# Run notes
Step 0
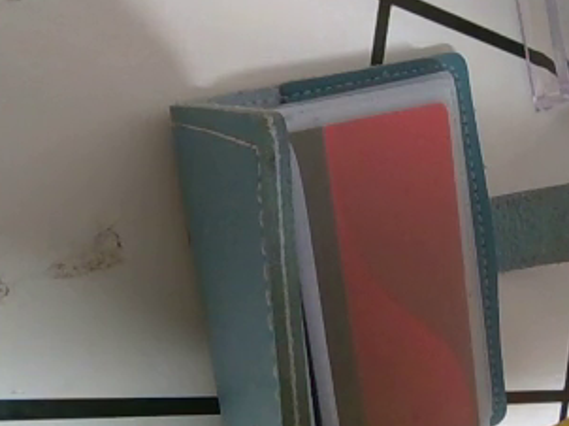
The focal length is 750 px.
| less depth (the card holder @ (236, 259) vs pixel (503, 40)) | card holder @ (236, 259) |
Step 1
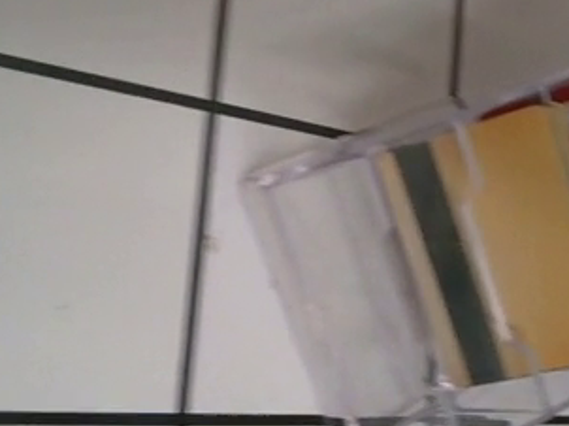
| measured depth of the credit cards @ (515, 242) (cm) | 23.8 |
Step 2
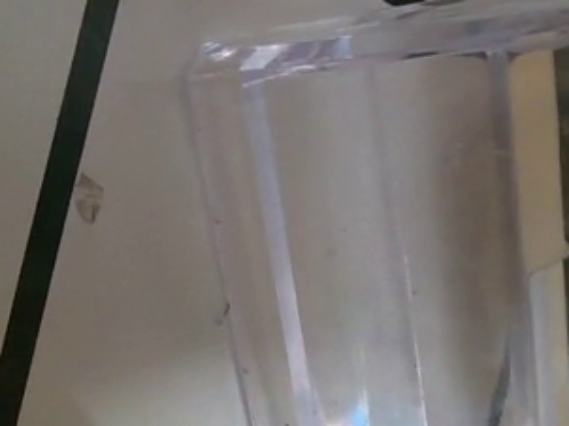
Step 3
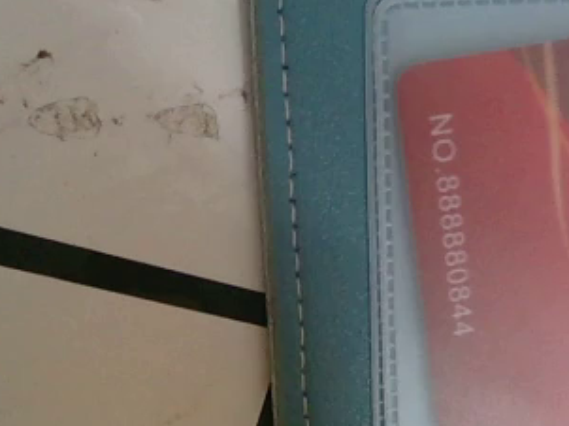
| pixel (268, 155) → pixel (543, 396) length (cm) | 4.7 |
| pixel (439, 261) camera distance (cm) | 8.8 |
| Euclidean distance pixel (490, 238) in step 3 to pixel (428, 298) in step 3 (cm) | 1.0 |
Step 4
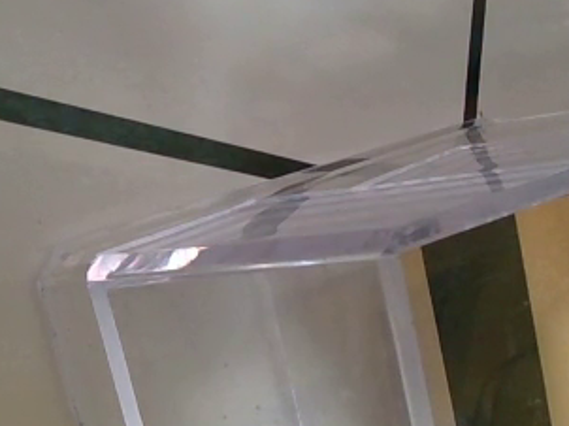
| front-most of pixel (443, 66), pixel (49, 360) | pixel (49, 360) |
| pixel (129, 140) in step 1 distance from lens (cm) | 22.9 |
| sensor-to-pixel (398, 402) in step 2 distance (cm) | 12.8 |
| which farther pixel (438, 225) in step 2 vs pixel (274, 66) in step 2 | pixel (438, 225) in step 2 |
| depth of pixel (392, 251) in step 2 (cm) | 12.3 |
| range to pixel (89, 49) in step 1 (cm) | 22.5 |
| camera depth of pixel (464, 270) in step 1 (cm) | 24.5 |
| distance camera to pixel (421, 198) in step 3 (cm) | 8.6 |
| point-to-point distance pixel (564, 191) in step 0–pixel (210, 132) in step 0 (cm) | 11.0 |
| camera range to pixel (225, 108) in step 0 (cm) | 12.4 |
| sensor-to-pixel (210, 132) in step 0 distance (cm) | 13.1 |
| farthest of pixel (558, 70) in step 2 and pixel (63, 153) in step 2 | pixel (558, 70) in step 2 |
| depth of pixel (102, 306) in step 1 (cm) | 22.1 |
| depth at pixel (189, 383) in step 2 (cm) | 10.2 |
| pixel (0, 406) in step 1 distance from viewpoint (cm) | 20.6 |
